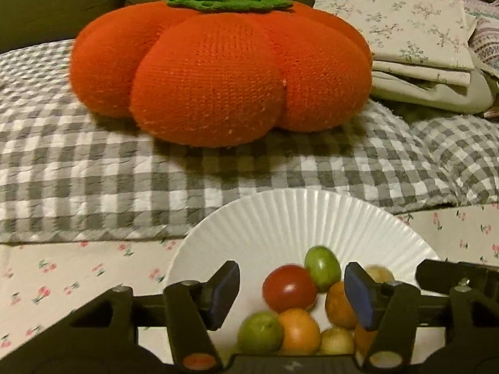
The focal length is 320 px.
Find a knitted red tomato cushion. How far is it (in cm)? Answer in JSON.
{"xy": [220, 70], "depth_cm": 22.4}
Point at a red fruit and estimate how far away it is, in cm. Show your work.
Pixel: (289, 288)
Edge pixels: (262, 291), (315, 285)
Span in the image = √((315 - 262)² + (291 - 285)²) = 53 px
True span ≈ 3.8 cm
Distance = focal length · true span / span in the image = 320 · 3.8 / 53 = 22.9 cm
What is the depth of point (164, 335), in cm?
19.4
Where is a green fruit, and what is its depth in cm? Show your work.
Pixel: (322, 268)
Edge pixels: (312, 247), (333, 284)
Span in the image = √((333 - 312)² + (284 - 247)²) = 43 px
True span ≈ 3.2 cm
Distance = focal length · true span / span in the image = 320 · 3.2 / 43 = 23.8 cm
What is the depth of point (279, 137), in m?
0.315
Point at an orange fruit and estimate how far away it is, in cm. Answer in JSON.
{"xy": [300, 331], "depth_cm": 18.5}
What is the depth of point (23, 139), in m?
0.226
